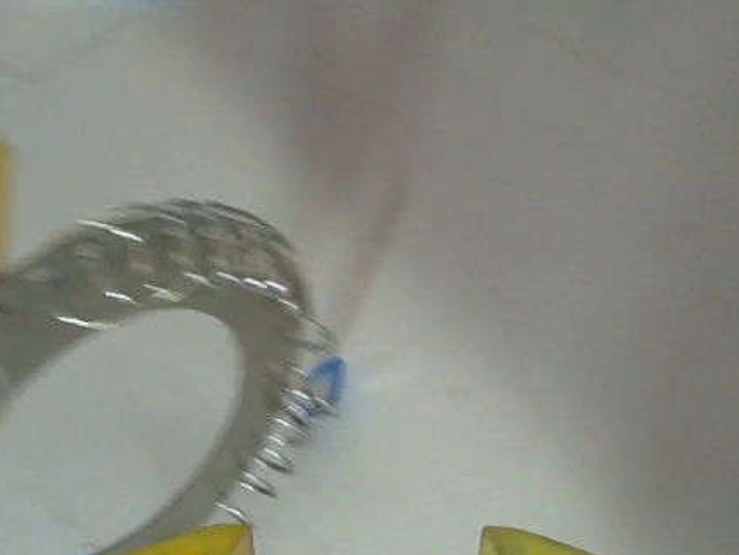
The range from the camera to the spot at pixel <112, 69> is 44.3 cm.
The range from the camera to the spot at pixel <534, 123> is 36.8 cm.
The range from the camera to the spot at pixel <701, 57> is 37.6 cm.
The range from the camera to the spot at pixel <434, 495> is 27.0 cm.
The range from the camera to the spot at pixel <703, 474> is 26.0 cm.
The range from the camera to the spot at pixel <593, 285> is 31.1 cm.
